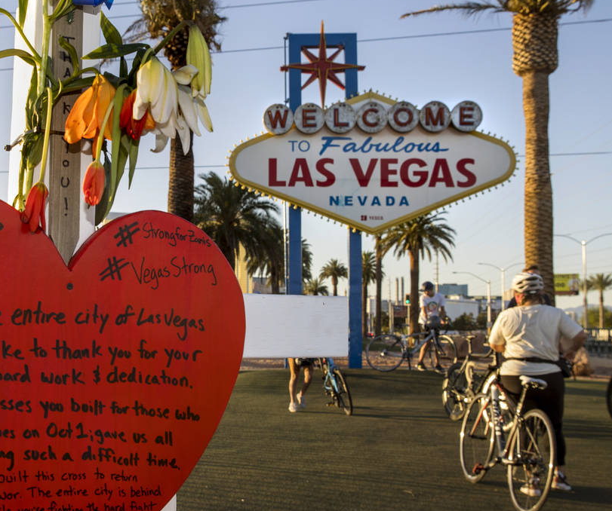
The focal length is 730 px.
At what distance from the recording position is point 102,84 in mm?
1415

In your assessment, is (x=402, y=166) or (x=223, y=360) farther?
(x=402, y=166)

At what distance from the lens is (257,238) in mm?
29244

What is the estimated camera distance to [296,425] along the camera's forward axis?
841 cm

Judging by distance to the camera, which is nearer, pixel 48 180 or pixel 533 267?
pixel 48 180

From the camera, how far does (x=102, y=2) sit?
1.50 m

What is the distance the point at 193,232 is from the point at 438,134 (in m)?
13.1

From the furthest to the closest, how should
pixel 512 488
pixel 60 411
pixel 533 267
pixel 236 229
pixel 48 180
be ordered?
pixel 236 229 > pixel 533 267 > pixel 512 488 > pixel 48 180 > pixel 60 411

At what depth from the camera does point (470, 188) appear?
45.9ft

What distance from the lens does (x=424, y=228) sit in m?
37.0

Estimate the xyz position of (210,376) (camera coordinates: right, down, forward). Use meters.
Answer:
(-0.19, 0.24, 1.43)

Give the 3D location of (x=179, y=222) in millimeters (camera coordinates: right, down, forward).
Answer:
(-250, -65, 1428)

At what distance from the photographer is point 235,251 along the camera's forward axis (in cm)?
3021

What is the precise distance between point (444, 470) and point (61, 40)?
5.60m

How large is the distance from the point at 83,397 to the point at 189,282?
286 millimetres

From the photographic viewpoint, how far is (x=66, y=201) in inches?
60.3

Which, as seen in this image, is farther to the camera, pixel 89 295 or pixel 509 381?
pixel 509 381

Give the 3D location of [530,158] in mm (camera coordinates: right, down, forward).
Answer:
(5034, -2179, 16643)

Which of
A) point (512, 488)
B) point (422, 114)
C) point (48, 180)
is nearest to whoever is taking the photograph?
point (48, 180)

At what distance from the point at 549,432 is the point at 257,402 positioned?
5.73 m

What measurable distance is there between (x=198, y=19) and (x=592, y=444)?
1400cm

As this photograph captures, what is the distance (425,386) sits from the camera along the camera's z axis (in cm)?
1258

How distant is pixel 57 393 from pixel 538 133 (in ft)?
54.3
